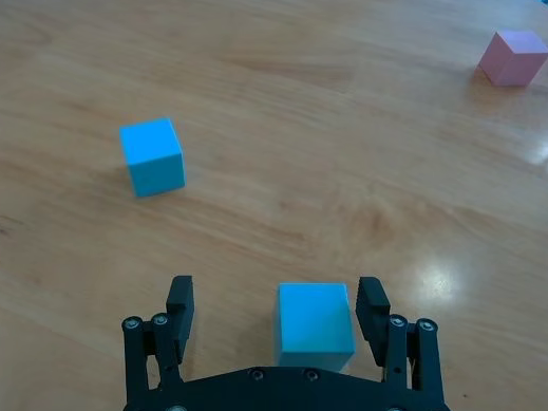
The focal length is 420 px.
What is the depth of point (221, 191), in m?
0.250
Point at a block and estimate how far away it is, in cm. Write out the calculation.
Position in the image: (152, 148)
Edges: (147, 122), (160, 192)
Span in pixels = sqrt((160 - 147)^2 + (192 - 122)^2) = 71 px
True span: about 4.1 cm
Depth = focal length * true span / span in pixels = 420 * 4.1 / 71 = 24.3 cm
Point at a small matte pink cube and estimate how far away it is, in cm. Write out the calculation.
Position in the image: (515, 55)
Edges: (494, 84), (531, 32)
Span in pixels = sqrt((531 - 494)^2 + (84 - 32)^2) = 64 px
True span: about 4.7 cm
Depth = focal length * true span / span in pixels = 420 * 4.7 / 64 = 30.8 cm
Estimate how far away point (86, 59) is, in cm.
32.7
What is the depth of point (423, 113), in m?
0.302
